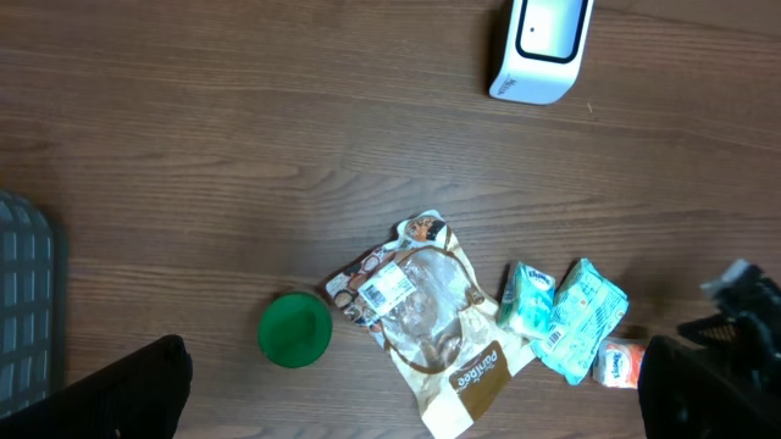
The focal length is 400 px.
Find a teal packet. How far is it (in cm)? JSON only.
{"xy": [527, 299], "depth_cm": 43.1}
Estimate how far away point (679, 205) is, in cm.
51.2
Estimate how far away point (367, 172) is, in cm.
46.1
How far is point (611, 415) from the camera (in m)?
0.475
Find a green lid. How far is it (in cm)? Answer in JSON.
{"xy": [294, 328], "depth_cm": 35.6}
